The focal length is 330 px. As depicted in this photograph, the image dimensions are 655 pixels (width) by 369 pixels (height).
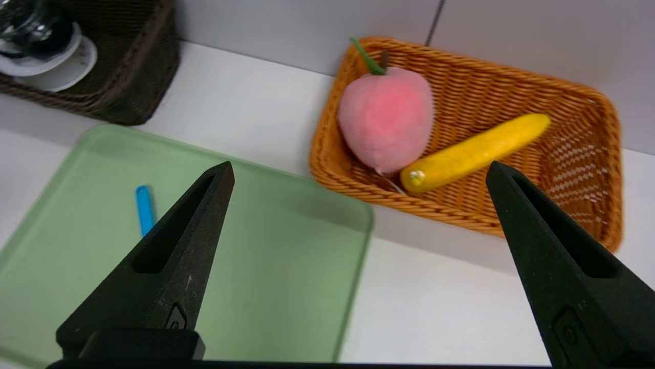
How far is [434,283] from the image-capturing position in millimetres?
362

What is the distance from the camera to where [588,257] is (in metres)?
0.080

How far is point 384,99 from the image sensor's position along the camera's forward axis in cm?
30.4

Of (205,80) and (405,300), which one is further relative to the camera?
(205,80)

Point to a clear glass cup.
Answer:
[38,31]

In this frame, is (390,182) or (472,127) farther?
(472,127)

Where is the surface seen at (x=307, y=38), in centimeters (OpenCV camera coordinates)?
(-2.8, -18.6, 41.6)

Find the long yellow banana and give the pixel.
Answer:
[473,151]

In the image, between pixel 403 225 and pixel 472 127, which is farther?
pixel 472 127

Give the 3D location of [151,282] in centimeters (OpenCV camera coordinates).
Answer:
(-3.6, 1.9, 6.7)

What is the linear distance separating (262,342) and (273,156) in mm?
214

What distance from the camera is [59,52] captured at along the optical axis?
40.7 centimetres

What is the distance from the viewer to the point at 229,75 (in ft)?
1.536

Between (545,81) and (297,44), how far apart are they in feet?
0.969

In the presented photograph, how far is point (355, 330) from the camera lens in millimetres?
342

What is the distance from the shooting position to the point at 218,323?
0.340m

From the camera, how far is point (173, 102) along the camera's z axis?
450 mm

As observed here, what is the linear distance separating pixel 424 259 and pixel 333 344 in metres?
0.135

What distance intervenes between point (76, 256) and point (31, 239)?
6.0 cm
